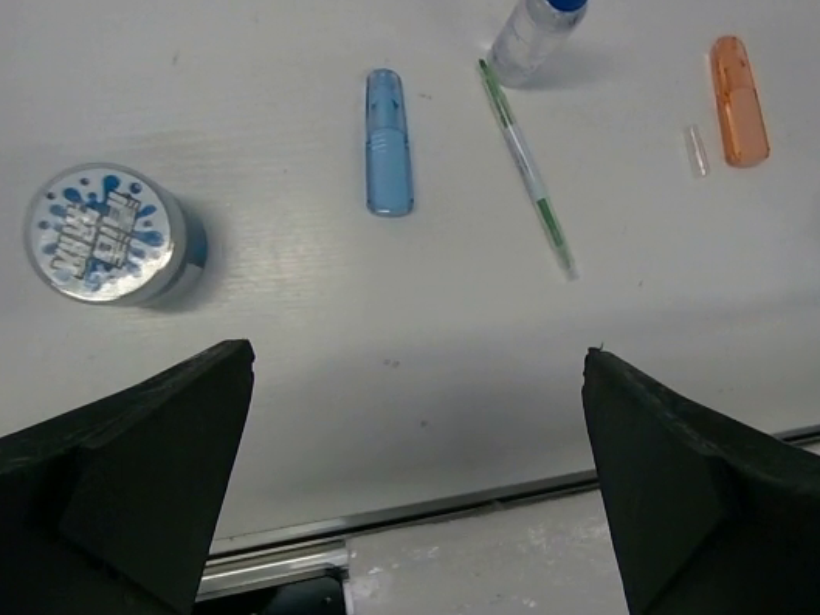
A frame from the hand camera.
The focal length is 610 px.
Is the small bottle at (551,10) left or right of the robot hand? right
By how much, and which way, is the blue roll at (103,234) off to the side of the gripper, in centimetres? left 14.3 centimetres
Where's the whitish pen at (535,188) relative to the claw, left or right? right
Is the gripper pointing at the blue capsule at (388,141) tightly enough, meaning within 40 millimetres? no
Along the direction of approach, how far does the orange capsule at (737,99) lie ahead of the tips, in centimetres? 26.1 centimetres
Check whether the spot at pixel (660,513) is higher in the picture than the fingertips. no
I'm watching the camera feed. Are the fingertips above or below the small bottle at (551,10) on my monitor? below
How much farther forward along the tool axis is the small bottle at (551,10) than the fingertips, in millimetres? 203 millimetres
